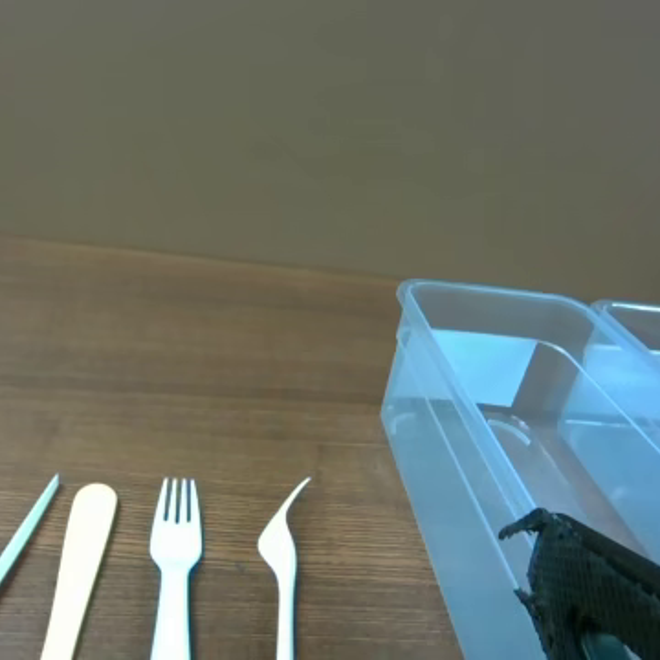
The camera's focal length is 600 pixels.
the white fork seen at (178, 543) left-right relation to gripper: Left.
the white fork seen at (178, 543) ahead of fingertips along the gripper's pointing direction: 15.2 centimeters.
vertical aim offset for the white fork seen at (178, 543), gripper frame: Down: 15.7 centimeters.
